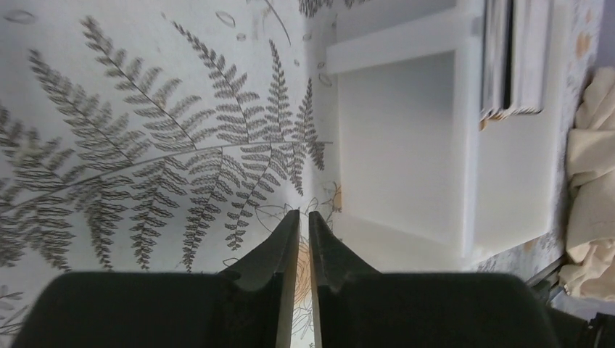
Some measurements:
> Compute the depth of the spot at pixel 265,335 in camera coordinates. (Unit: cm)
6.2 centimetres
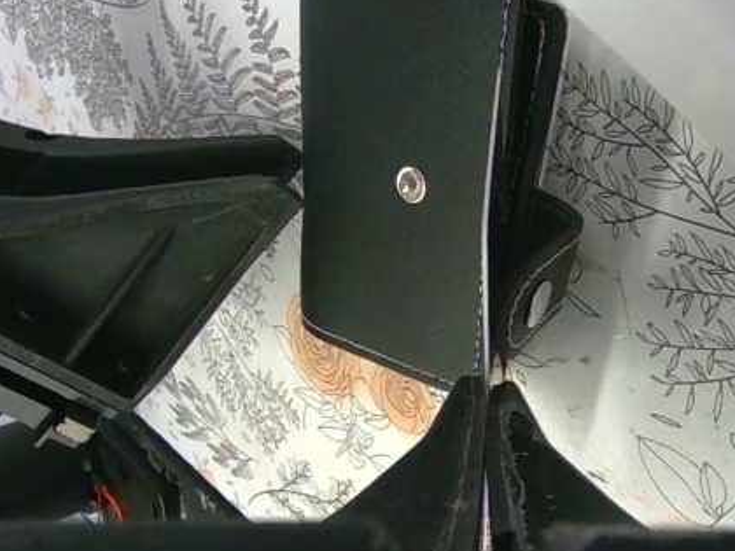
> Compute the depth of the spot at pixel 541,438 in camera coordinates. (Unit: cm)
10.7 centimetres
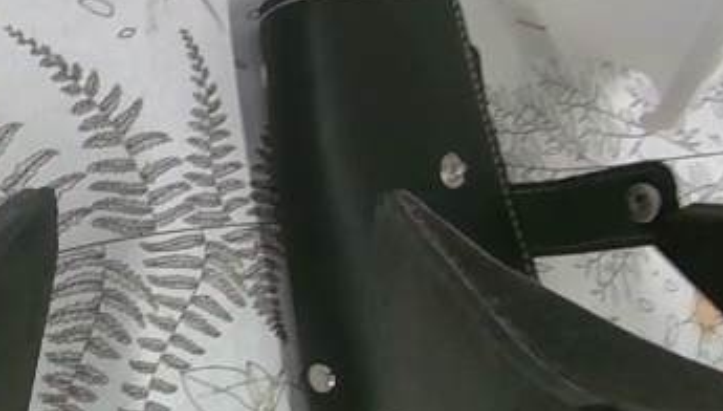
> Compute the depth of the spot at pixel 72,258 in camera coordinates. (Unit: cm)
18.9 centimetres
